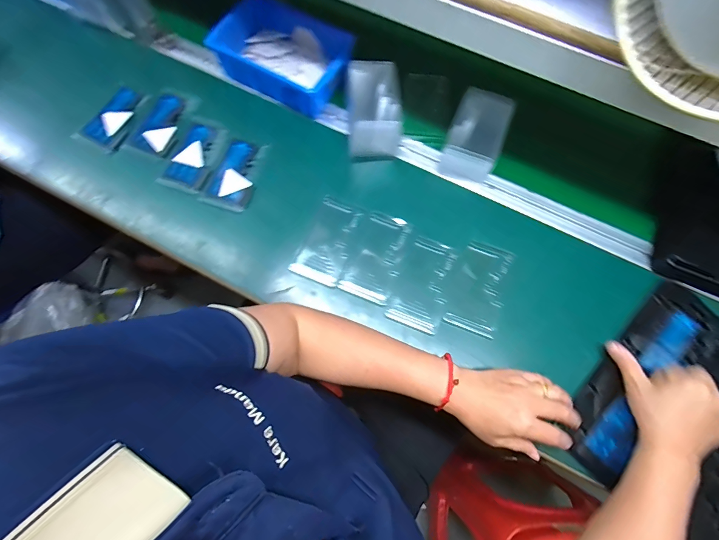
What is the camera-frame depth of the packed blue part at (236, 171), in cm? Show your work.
Edge pixels: (249, 142), (221, 206)
Real size across the view ≈ 10.7 cm
Size in the image = √((249 − 221)² + (206 − 142)²) = 70 px
Focal length ≈ 340 px
Distance = focal length × real size / size in the image = 340 × 10.7 / 70 = 52.0 cm
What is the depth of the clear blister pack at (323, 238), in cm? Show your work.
Edge pixels: (344, 204), (309, 279)
Real size across the view ≈ 12.1 cm
Size in the image = √((344 − 309)² + (279 − 204)²) = 83 px
Distance = focal length × real size / size in the image = 340 × 12.1 / 83 = 49.6 cm
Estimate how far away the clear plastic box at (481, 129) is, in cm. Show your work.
Edge pixels: (491, 92), (461, 179)
Real size across the view ≈ 14.0 cm
Size in the image = √((491 − 461)² + (179 − 92)²) = 92 px
Distance = focal length × real size / size in the image = 340 × 14.0 / 92 = 51.7 cm
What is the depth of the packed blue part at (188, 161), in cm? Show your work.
Edge pixels: (211, 124), (177, 187)
Real size across the view ≈ 11.2 cm
Size in the image = √((211 − 177)² + (187 − 124)²) = 72 px
Distance = focal length × real size / size in the image = 340 × 11.2 / 72 = 52.9 cm
